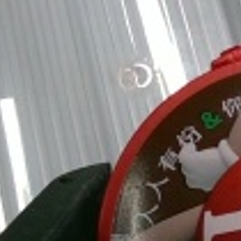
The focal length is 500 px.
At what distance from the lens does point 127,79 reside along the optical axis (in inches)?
11.30

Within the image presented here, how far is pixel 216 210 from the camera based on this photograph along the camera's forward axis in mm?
78

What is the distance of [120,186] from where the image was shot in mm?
82

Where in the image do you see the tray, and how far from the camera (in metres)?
[37, 35], 0.297 metres

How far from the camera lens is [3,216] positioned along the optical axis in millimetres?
266

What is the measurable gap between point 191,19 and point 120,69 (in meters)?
0.05

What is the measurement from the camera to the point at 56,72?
0.29 m

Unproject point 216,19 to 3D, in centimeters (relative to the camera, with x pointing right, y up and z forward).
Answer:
(5.8, 6.0, 29.8)

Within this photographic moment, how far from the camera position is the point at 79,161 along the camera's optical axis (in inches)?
10.75

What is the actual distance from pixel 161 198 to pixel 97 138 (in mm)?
197

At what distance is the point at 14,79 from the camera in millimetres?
289

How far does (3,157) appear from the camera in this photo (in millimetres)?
276

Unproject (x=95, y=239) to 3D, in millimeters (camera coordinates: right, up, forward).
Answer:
(-4, -21, 89)
